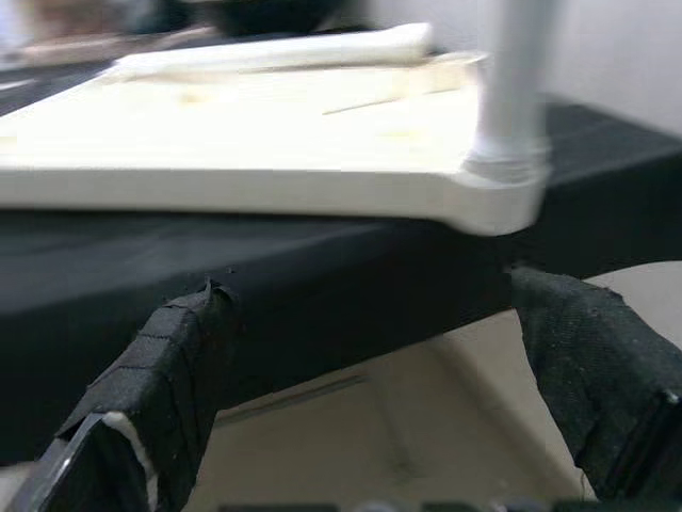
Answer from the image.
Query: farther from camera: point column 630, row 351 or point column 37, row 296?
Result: point column 37, row 296
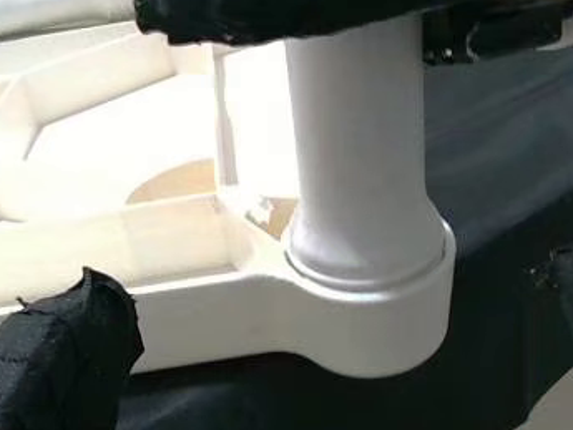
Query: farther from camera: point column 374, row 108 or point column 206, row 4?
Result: point column 374, row 108
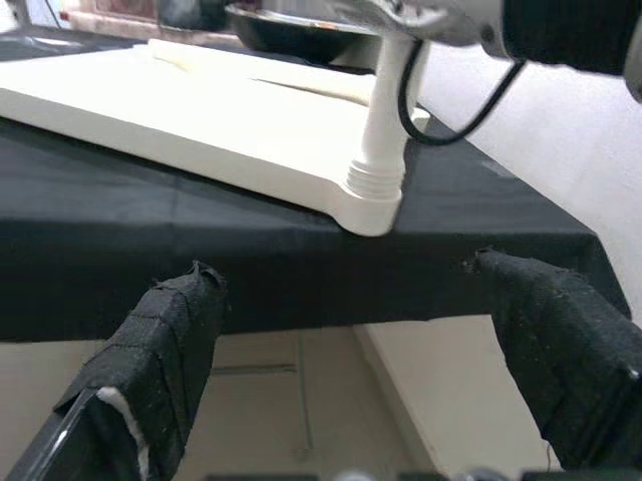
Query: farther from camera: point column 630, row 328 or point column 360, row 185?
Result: point column 360, row 185
